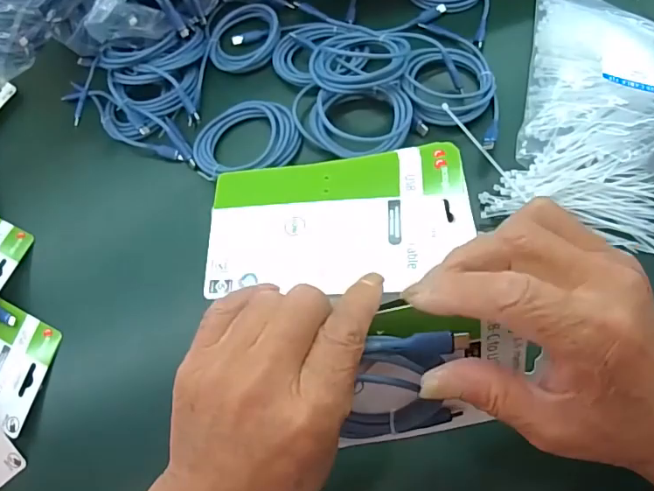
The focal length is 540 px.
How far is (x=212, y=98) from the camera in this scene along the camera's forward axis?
1.564 feet

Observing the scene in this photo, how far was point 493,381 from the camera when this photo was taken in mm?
211

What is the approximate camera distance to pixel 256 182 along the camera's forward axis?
39.3cm

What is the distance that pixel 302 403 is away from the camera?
0.683 feet

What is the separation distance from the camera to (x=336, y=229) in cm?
36.8

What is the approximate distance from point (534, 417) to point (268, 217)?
0.237m

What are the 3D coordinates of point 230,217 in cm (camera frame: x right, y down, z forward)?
(-7.0, -2.1, 38.9)

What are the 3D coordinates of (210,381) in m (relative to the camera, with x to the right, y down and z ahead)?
(-0.051, 0.057, 0.222)

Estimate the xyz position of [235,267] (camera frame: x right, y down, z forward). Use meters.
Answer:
(-0.063, 0.014, 0.369)

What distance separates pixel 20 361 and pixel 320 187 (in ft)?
0.955

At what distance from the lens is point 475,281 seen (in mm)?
202

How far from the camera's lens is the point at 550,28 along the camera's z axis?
42.6 centimetres

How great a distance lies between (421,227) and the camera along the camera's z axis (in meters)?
0.356

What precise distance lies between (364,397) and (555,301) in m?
0.143

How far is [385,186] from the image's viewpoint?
375 mm

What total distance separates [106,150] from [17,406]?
0.259m
